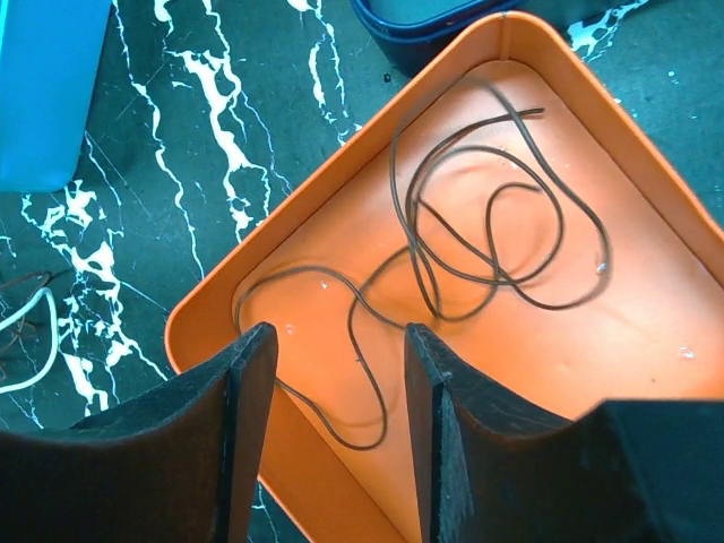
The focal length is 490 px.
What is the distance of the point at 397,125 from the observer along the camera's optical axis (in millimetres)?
194

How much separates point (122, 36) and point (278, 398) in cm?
19.8

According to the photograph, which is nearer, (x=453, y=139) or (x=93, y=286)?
(x=453, y=139)

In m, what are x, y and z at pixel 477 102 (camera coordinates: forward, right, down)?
(0.208, 0.049, -0.072)

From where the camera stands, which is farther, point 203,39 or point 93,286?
point 93,286

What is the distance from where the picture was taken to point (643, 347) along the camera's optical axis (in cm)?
20.5

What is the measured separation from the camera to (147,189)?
0.255 m

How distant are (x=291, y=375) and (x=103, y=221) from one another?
13.2 centimetres

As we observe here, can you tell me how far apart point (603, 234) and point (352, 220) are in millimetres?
108

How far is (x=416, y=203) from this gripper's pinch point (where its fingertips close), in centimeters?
9.2

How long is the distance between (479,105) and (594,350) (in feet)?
0.380

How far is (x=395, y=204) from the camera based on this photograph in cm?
22.2

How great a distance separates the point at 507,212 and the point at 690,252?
0.074 m

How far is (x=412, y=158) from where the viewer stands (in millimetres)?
218

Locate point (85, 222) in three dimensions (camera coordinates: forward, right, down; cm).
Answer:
(26.7, -15.1, -2.7)

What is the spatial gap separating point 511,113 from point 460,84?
0.082 feet

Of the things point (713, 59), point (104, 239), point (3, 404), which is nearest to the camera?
point (713, 59)

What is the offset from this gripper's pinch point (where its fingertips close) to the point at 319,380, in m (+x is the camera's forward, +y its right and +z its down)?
(0.094, -0.013, 0.035)

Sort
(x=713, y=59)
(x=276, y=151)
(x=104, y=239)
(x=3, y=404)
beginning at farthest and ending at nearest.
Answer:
(x=3, y=404), (x=104, y=239), (x=276, y=151), (x=713, y=59)

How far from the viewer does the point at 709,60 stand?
188 millimetres

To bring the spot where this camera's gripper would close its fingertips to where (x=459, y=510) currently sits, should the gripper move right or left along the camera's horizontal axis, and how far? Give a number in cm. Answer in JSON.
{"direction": "right", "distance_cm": 2.2}

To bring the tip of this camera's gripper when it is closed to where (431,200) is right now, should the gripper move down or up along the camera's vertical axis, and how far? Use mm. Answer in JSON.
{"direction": "up", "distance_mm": 50}

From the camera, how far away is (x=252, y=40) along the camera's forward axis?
0.231 m

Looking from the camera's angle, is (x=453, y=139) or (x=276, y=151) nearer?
(x=453, y=139)

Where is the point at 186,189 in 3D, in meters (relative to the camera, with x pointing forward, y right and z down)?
(0.250, -0.090, -0.042)

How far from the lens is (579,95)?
0.169 meters

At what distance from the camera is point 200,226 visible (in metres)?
0.251
